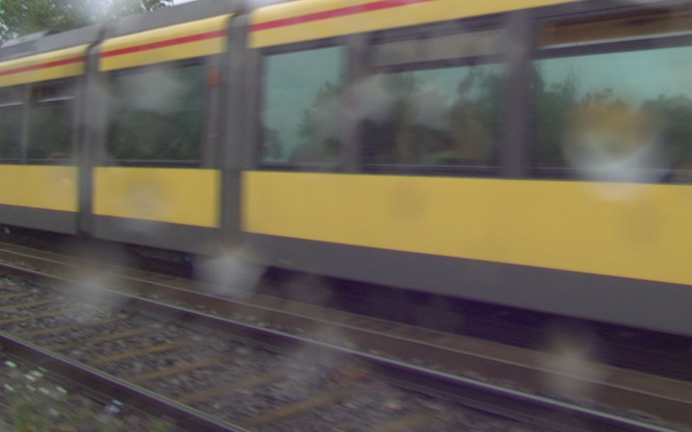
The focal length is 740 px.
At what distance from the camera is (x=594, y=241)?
5.11m

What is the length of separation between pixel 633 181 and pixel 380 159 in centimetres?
235

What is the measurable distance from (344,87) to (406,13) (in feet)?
3.46

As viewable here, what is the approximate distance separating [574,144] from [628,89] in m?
0.54

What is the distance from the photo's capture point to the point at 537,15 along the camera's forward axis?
17.6 ft

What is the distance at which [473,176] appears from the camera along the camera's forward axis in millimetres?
5879

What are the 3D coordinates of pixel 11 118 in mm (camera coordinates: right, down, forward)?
(-5429, -1573, 12396)

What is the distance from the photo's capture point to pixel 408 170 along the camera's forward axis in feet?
20.9

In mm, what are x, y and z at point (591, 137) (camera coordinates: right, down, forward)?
(1738, -530, 5076)

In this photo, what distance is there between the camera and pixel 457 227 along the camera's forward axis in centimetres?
596

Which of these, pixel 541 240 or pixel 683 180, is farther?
pixel 541 240

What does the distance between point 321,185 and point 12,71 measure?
7.67 meters

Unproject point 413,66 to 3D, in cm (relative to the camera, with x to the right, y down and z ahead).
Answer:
(59, -127, 632)

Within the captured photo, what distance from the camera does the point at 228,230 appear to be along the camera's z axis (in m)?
8.17

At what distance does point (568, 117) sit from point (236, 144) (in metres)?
4.02

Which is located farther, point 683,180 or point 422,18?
point 422,18

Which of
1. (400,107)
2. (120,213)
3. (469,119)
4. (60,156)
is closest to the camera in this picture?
(469,119)

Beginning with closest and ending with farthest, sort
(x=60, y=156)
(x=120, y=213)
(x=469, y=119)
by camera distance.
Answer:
(x=469, y=119) < (x=120, y=213) < (x=60, y=156)

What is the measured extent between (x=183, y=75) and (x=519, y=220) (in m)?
5.00

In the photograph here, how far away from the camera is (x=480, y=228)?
5.76 metres

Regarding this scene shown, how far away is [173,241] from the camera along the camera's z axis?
898 centimetres

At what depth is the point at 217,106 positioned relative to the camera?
855 cm

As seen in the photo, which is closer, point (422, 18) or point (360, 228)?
point (422, 18)
